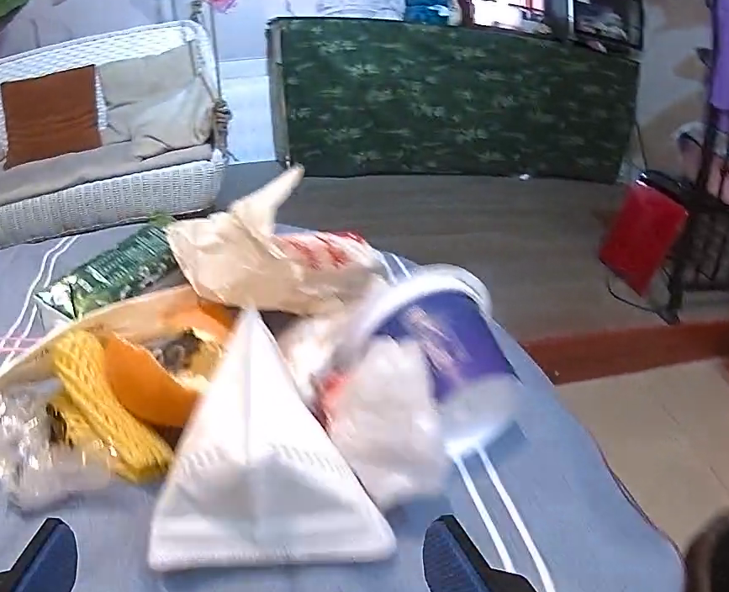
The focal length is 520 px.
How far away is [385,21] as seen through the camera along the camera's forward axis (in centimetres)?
200.9

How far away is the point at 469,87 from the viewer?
2.213 m

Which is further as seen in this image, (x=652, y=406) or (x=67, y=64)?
(x=67, y=64)

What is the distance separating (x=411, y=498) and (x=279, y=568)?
0.227ft

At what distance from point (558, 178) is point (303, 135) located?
4.237ft

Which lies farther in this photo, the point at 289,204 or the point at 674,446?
the point at 289,204

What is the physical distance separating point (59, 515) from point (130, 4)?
2517mm

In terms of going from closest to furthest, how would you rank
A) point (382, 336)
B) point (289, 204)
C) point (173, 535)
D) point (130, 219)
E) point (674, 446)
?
point (173, 535) < point (382, 336) < point (674, 446) < point (130, 219) < point (289, 204)

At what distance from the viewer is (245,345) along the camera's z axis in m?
0.199

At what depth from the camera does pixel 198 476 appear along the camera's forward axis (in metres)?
0.167

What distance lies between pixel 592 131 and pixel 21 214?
99.95 inches

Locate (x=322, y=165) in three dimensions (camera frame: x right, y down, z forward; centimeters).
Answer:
(-16.7, -57.9, 224.5)

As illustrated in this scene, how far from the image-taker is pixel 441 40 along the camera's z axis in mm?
2096

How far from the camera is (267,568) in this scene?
18.6cm

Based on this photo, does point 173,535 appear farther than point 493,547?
No

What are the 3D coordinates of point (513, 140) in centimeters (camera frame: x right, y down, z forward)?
(73.6, -76.0, 237.1)

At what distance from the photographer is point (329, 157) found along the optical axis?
2.231m

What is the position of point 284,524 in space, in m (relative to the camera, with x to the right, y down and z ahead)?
(-0.027, 0.083, 0.174)

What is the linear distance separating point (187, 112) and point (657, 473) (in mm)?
1563

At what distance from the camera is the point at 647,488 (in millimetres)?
1004

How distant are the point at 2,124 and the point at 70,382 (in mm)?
1786

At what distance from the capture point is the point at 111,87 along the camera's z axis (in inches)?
61.03

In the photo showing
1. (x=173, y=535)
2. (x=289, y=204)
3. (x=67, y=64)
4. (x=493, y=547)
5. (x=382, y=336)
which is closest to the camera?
(x=173, y=535)
